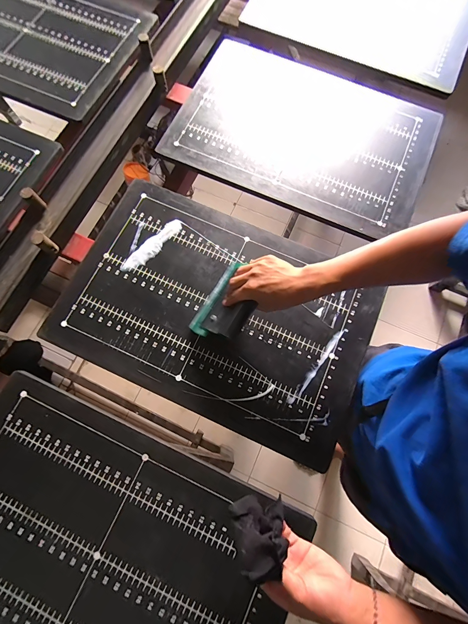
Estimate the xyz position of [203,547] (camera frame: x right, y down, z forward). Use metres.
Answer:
(-0.050, 0.387, 0.477)

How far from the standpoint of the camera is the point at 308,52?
2.641 feet

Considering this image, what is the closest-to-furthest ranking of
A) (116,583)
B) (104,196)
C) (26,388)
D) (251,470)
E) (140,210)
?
(116,583), (26,388), (140,210), (251,470), (104,196)

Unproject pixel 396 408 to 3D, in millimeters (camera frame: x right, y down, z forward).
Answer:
(220, 131, 395)

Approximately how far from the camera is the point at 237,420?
1.737 feet

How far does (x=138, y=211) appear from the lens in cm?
64.3

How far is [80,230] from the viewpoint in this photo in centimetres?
151.4

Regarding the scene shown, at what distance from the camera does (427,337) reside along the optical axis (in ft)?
4.977

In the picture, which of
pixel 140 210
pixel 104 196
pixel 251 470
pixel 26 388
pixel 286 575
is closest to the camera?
pixel 286 575

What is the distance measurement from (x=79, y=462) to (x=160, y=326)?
0.273 m

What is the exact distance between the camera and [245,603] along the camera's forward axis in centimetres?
46.0

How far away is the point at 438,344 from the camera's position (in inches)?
59.14

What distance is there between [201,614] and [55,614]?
23.0 cm

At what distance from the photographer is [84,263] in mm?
604

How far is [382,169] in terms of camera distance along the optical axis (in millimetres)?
697

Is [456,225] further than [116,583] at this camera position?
No

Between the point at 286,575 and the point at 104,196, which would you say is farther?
the point at 104,196

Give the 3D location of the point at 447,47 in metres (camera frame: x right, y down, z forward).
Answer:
(0.561, -0.698, 0.766)

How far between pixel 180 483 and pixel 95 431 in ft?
0.581

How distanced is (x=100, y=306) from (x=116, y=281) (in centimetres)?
6.1

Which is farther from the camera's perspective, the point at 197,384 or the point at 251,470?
the point at 251,470

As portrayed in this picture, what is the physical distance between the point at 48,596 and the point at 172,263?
59.7 cm

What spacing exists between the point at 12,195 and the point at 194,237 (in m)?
0.424
